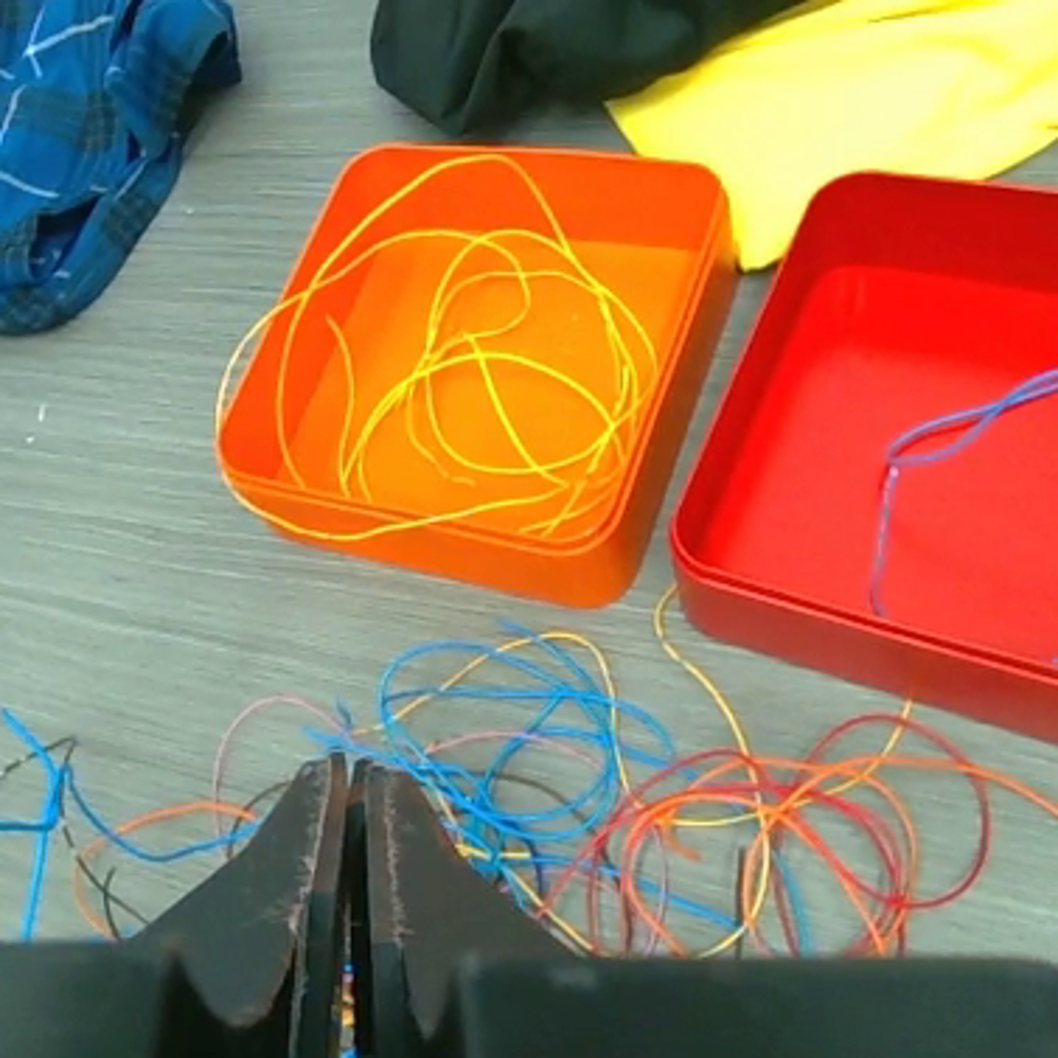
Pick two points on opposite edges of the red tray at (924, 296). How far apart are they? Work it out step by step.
True size ≈ 19.6 cm
Opposite edges: (957, 709), (1013, 190)
Size in pixels = √((1013 − 957)² + (709 − 190)²) = 522 px
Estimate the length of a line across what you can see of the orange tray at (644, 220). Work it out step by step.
True size ≈ 19.5 cm
Opposite edges: (422, 571), (527, 149)
Size in pixels = √((527 − 422)² + (571 − 149)²) = 435 px
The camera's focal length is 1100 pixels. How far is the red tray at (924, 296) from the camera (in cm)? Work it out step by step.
Depth = focal length × true size ÷ size in pixels = 1100 × 19.6 ÷ 522 = 41.3 cm
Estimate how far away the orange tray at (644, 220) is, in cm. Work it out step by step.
Depth = focal length × true size ÷ size in pixels = 1100 × 19.5 ÷ 435 = 49.3 cm
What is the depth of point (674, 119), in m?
0.51
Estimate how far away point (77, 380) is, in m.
0.61
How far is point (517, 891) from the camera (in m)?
0.42
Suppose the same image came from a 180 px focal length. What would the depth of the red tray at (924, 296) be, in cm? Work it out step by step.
Depth = focal length × true size ÷ size in pixels = 180 × 19.6 ÷ 522 = 6.8 cm
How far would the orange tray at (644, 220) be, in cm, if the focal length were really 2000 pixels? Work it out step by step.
Depth = focal length × true size ÷ size in pixels = 2000 × 19.5 ÷ 435 = 89.7 cm
